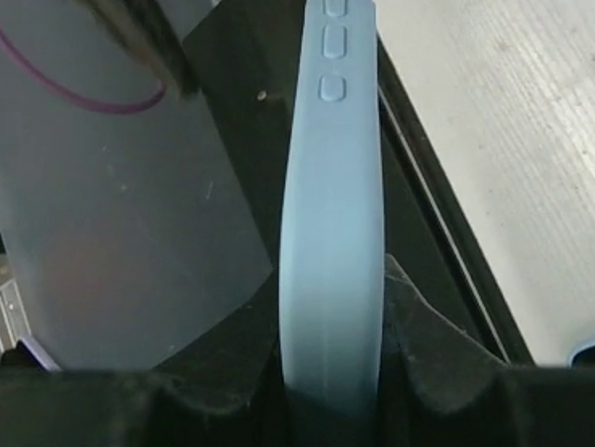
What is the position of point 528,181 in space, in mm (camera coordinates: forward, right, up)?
(347, 130, 23)

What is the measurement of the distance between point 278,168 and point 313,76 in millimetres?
368

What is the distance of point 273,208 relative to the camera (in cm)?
47.1

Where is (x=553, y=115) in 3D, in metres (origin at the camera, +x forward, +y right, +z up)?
(0.333, 0.140, 0.059)

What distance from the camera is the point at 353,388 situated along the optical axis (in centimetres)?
7.8

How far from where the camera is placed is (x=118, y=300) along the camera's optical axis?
611mm

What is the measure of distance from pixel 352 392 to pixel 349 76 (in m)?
0.046

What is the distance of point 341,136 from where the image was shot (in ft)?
0.281

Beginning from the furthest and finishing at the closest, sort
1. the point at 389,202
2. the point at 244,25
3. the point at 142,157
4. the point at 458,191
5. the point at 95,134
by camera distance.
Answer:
the point at 95,134, the point at 142,157, the point at 244,25, the point at 389,202, the point at 458,191

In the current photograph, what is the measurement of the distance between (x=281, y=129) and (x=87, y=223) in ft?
0.872

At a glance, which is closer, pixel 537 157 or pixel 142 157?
pixel 537 157

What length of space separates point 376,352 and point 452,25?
0.330 m

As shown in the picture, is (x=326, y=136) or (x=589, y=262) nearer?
(x=326, y=136)

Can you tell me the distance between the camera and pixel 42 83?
0.664 meters

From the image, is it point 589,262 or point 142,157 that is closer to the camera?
point 589,262

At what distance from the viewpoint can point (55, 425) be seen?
0.111ft

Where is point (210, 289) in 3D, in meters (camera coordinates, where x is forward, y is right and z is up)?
(0.527, -0.070, -0.053)

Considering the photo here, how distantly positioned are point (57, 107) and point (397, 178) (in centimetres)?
40.2

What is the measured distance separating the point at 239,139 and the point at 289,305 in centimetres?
42.1

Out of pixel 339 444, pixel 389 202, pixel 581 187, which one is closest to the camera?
pixel 339 444

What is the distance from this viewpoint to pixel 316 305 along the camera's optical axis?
7.3cm

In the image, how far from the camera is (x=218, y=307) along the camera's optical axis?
52.2 centimetres

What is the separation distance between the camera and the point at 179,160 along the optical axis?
53.7 centimetres
